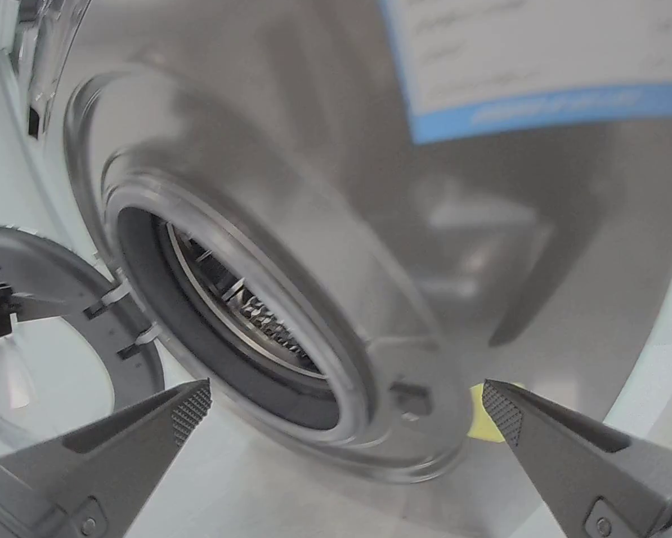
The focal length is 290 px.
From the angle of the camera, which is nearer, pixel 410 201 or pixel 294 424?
pixel 410 201

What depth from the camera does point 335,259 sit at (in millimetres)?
115

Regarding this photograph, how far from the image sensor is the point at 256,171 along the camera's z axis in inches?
4.15

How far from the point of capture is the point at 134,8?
74mm

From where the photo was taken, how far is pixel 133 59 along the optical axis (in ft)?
0.31

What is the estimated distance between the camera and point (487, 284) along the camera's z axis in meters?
0.08

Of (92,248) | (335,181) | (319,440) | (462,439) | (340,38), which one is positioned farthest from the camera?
(92,248)

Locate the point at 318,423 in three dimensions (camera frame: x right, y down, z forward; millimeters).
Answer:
(-19, 172, 309)

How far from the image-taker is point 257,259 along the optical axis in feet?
0.48

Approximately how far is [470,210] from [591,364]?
0.07 metres

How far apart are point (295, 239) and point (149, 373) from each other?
40.7 cm

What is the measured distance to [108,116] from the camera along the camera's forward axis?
14.1 cm

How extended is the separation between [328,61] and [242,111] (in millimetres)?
39

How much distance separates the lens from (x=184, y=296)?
38.9 centimetres

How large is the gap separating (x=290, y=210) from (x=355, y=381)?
11.0cm

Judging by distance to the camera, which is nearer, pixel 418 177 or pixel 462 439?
pixel 418 177

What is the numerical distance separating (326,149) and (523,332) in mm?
85

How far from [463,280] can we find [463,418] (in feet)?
0.29

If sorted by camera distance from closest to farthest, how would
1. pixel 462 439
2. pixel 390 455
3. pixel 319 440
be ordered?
pixel 462 439, pixel 390 455, pixel 319 440

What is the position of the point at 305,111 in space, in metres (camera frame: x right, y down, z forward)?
(-0.009, -0.044, 0.075)

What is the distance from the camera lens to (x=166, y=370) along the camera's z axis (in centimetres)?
46.0

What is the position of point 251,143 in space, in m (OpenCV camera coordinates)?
(-0.031, -0.044, 0.096)
